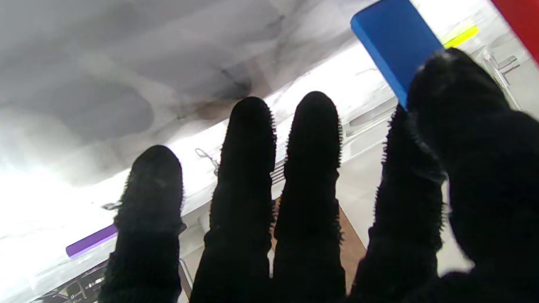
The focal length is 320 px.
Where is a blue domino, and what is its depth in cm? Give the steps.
Pixel: (394, 40)
Opposite edges: (375, 65), (430, 29)
Size in pixels = √((430 − 375)² + (65 − 29)²) = 66 px
Real size ≈ 2.2 cm
Distance from the camera = focal length × real size ÷ size in pixels = 320 × 2.2 ÷ 66 = 10.7 cm
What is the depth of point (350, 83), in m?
0.230
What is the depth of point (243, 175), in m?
0.100
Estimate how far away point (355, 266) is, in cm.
63.7
